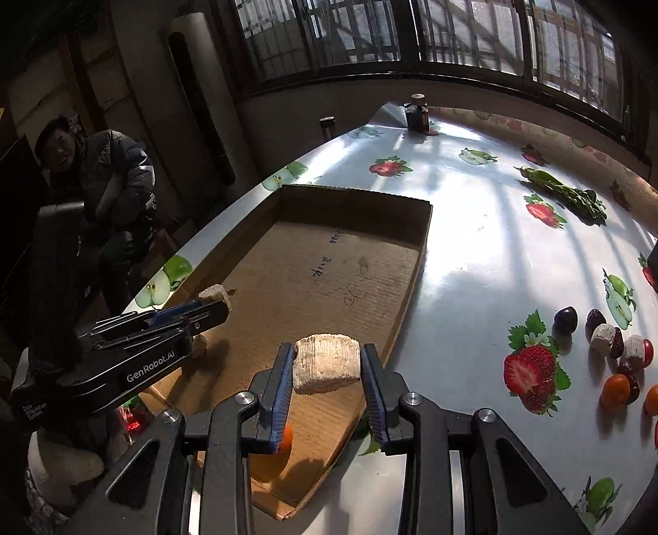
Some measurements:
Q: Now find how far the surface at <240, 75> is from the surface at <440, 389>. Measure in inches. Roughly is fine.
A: They're about 87 in apart.
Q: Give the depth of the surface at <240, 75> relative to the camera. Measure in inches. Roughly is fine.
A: I'd say 54 in.
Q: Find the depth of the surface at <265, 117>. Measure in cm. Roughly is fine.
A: 152 cm, roughly.
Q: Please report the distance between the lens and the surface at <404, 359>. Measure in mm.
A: 182 mm, roughly.
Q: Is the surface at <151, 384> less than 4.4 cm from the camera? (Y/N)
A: N
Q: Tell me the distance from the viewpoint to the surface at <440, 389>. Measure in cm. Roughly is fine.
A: Around 16 cm.
